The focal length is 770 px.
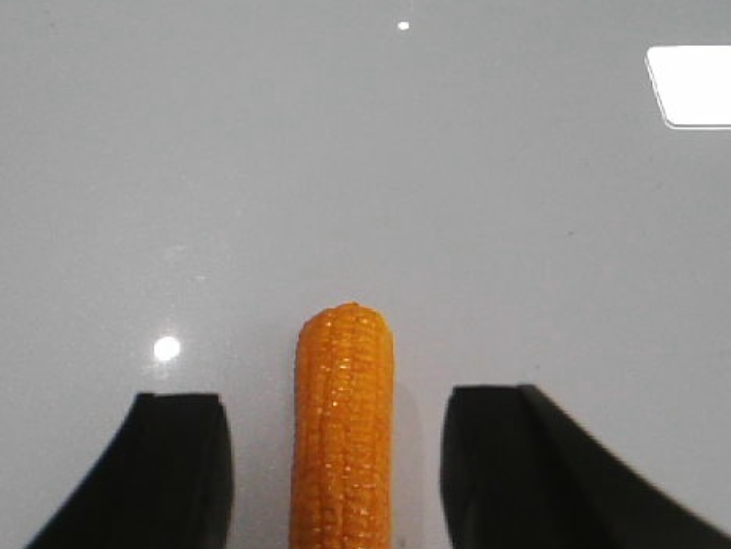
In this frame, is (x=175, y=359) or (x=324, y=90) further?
(x=324, y=90)

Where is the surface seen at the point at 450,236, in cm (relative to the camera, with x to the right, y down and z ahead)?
(4.6, -2.0, 42.0)

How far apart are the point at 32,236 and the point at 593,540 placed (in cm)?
39.7

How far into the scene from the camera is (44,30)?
20.71 inches

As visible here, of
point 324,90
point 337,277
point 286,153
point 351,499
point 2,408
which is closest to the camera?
point 351,499

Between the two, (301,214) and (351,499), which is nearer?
(351,499)

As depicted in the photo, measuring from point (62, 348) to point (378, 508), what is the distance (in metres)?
0.181

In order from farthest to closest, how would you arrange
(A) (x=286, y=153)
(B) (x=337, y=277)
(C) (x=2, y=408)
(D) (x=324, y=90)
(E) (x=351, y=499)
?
(D) (x=324, y=90) → (A) (x=286, y=153) → (B) (x=337, y=277) → (C) (x=2, y=408) → (E) (x=351, y=499)

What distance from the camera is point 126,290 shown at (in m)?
0.400

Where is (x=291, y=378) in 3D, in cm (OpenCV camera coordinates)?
(-3.5, 4.9, 37.1)

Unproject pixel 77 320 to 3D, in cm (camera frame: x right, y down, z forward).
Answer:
(-14.6, 2.3, 38.9)

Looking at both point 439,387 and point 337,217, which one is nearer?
point 439,387

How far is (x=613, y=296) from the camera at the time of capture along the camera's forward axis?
1.304 ft

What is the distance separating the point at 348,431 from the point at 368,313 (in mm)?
56

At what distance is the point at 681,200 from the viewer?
0.434 meters

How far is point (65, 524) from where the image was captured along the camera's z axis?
0.085 m

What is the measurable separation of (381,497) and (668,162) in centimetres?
26.7

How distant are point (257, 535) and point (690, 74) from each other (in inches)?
14.90

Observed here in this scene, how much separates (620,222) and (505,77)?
0.422 feet

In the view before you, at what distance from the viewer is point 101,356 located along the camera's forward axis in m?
0.377

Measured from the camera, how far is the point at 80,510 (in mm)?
87

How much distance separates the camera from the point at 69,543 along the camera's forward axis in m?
0.082

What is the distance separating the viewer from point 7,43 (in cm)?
51.8
